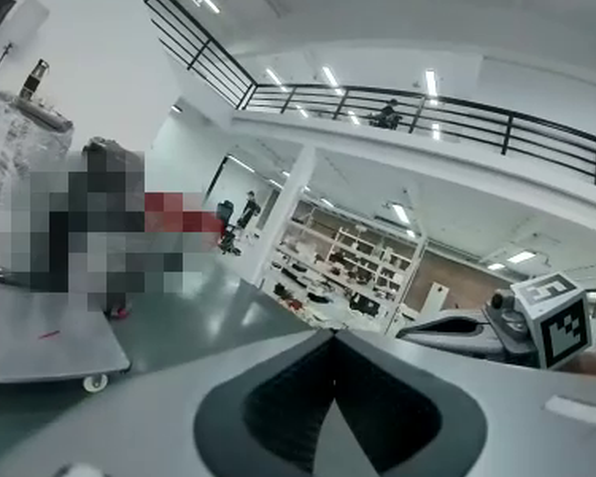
Guess how far the spot at pixel (x=374, y=64) is from the lens.
[a] 5.10 meters
[b] 9.11 meters
[c] 16.26 meters
[d] 29.04 meters
[a]
The spot at pixel (x=250, y=3) and the spot at pixel (x=337, y=13): which is further from the camera?
[a] the spot at pixel (x=250, y=3)
[b] the spot at pixel (x=337, y=13)
[a]
I'm wondering how far the spot at pixel (x=337, y=13) is from the spot at pixel (x=374, y=64).
[a] 1.64 meters
[b] 2.58 meters
[a]
Any idea how far the spot at pixel (x=498, y=301) is from the spot at pixel (x=334, y=70)?
[a] 13.82 meters
[b] 7.80 meters
[b]
I'd like the distance from the camera to the spot at pixel (x=183, y=97).
[a] 16.55 meters
[b] 3.99 meters
[c] 8.12 meters
[d] 33.72 meters
[b]
Depth reading at the spot at pixel (x=501, y=115)?
[a] 0.89 meters
[b] 3.79 meters
[c] 1.44 meters
[d] 2.34 meters
[d]
Determine whether the spot at pixel (x=334, y=70) is located at a distance greater than 10 meters from the camera.
[a] No
[b] Yes
[a]
How far is the spot at pixel (x=250, y=3) from the spot at pixel (x=501, y=115)?
[a] 14.42 meters
[b] 6.83 meters
[c] 3.23 meters
[d] 30.47 meters
[b]
